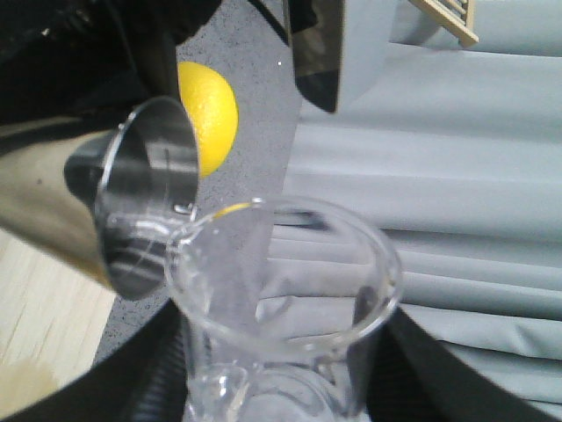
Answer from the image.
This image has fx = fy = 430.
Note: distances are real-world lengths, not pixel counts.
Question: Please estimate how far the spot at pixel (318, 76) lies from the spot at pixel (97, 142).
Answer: 73mm

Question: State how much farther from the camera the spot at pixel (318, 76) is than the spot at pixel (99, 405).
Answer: 74mm

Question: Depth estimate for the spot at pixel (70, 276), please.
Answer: 259mm

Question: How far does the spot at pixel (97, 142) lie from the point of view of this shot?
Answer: 97mm

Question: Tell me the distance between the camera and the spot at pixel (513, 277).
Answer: 556mm

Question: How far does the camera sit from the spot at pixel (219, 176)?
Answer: 481mm

